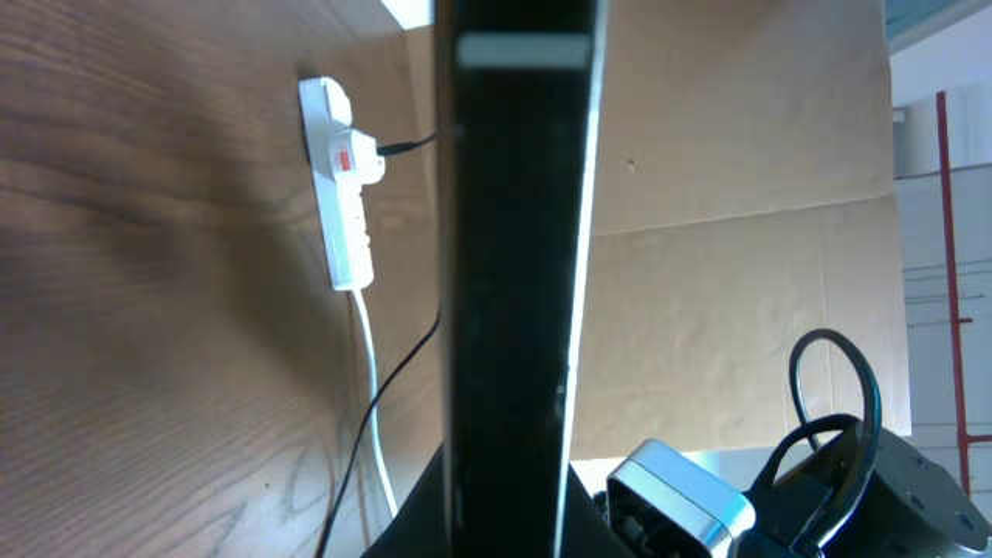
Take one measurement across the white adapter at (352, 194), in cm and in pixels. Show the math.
Physical size ≈ 21.3 cm
Edge pixels: (333, 79), (367, 284)
Apparent size = √((367 − 333)² + (284 − 79)²) = 208 px
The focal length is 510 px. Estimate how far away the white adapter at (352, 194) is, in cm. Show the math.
Depth = focal length × physical size ÷ apparent size = 510 × 21.3 ÷ 208 = 52.2 cm
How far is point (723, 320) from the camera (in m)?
0.905
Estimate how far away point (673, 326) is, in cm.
92.2
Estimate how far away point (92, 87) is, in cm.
25.7
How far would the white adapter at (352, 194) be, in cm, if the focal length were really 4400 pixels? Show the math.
Depth = focal length × physical size ÷ apparent size = 4400 × 21.3 ÷ 208 = 450.6 cm
